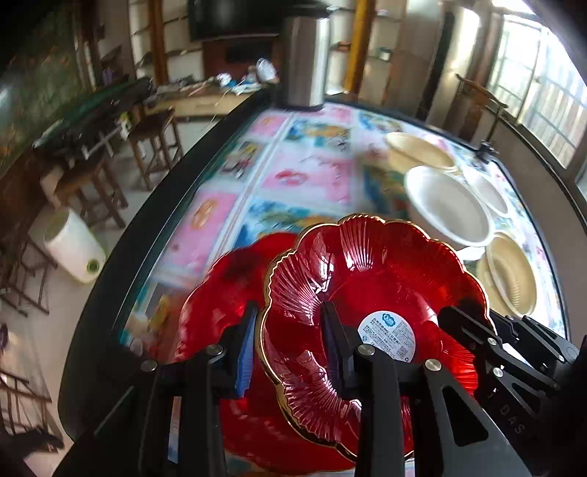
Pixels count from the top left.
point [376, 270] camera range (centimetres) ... 15.8
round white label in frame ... true
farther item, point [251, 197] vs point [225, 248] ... point [251, 197]
